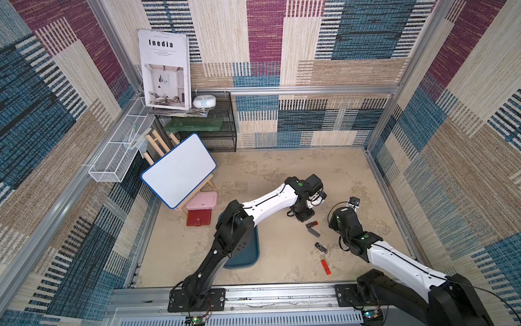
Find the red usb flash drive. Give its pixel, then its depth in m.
(324, 265), 0.829 m
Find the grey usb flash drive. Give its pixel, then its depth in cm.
(310, 230), 91.2 cm
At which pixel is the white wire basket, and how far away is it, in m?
(111, 166), 0.709 m
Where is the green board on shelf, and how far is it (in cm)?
(175, 124), 101.1 cm
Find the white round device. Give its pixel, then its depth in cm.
(204, 101), 88.6 cm
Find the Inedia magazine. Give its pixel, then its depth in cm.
(166, 56), 77.5 cm
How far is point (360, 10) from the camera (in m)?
0.737
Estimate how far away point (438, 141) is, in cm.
77.5
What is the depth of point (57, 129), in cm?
57.3
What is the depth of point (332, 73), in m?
0.927
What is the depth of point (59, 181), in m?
0.574
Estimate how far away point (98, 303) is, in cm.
70.4
